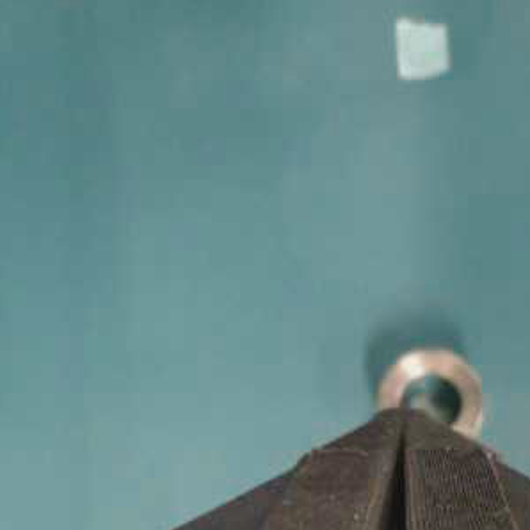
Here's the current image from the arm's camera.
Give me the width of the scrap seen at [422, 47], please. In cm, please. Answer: About 1.2 cm.
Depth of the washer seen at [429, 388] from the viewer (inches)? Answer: About 10.5 in.
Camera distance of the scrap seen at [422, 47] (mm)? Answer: About 259 mm.
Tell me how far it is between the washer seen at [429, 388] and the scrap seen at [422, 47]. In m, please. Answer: About 0.078 m.
